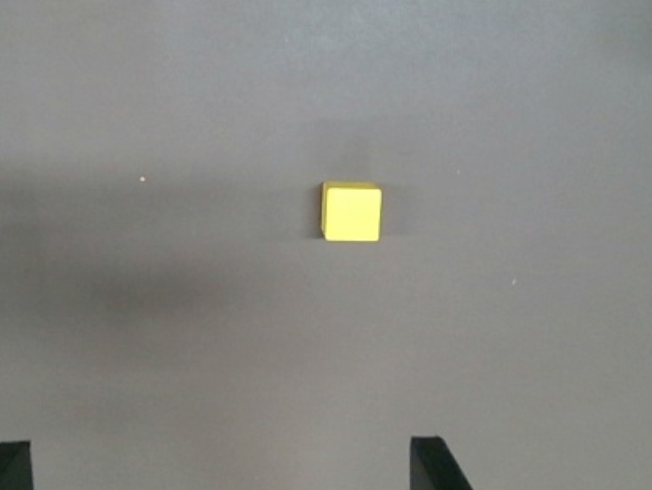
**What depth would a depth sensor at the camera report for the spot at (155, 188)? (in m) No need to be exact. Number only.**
0.62

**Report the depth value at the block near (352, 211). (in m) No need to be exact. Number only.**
0.60

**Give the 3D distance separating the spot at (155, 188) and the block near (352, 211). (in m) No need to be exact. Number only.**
0.20

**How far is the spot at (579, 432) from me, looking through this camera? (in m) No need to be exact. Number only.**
0.73

